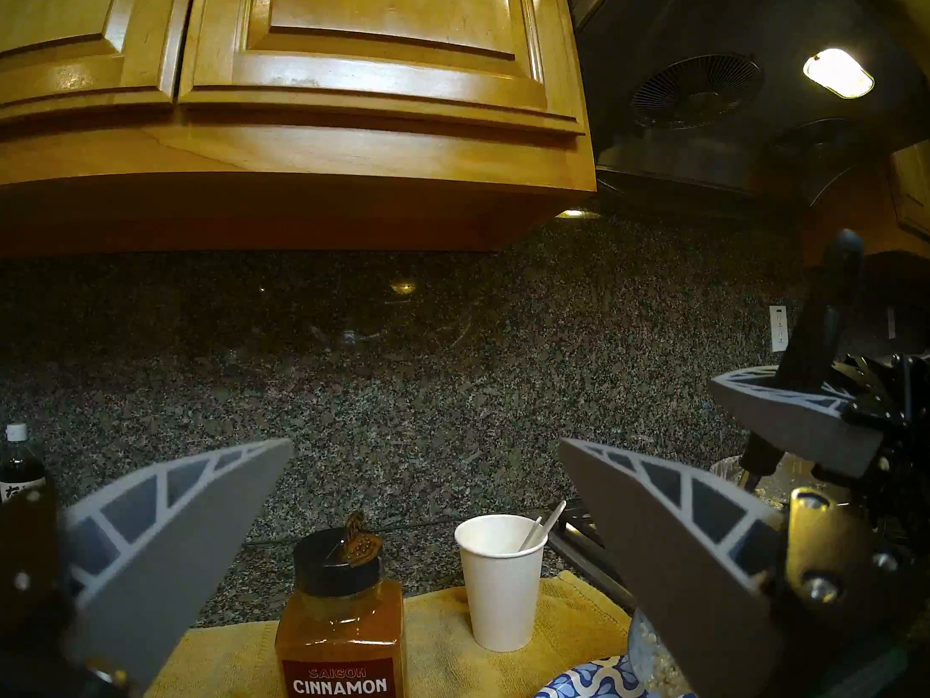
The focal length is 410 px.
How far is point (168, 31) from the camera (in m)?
0.326
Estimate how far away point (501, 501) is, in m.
0.696
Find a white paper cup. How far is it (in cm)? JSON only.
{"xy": [500, 572], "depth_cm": 34.1}
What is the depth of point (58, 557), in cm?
4.8
